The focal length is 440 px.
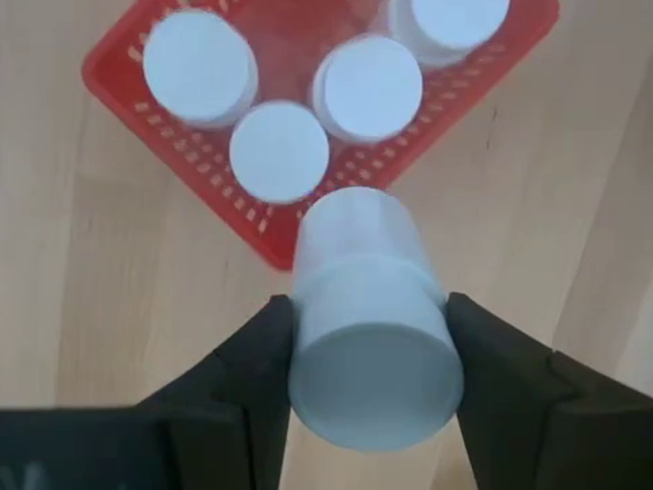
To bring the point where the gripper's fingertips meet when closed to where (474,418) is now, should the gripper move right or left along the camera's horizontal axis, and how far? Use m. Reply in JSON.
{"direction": "right", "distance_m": 0.019}

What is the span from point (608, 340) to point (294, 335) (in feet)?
0.88

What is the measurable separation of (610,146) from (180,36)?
0.763ft

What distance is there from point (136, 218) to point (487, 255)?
0.639ft

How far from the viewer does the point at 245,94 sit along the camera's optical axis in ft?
0.51

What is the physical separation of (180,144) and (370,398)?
0.412 feet

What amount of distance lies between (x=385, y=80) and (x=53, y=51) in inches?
6.41

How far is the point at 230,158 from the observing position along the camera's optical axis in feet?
0.52

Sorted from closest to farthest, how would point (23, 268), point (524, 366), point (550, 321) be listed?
point (524, 366), point (23, 268), point (550, 321)

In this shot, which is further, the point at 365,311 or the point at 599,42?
the point at 599,42

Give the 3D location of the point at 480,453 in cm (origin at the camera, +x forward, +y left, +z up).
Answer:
(7.6, -2.6, -3.6)

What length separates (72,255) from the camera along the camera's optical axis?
0.23 m

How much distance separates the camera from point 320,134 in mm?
157

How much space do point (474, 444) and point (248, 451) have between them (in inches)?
1.57

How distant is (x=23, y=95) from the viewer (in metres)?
0.21

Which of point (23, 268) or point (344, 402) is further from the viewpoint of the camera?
point (23, 268)

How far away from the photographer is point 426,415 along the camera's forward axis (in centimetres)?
8.5

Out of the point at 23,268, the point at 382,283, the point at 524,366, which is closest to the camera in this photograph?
the point at 524,366

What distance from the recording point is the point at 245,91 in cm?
15.3

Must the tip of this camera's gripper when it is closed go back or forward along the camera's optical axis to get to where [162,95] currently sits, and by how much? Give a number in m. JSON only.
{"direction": "forward", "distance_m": 0.039}

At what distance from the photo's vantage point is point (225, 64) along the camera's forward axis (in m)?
0.15

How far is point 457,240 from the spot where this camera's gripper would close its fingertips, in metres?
0.16

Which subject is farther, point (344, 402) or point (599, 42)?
point (599, 42)

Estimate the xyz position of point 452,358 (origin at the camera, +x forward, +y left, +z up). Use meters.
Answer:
(0.083, -0.023, -0.021)

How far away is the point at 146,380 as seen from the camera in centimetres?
24.9

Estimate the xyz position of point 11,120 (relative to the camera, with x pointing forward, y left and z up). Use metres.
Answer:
(0.210, 0.155, 0.061)

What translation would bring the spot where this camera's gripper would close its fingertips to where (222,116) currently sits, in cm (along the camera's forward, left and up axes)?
(4.6, 4.4, 6.4)
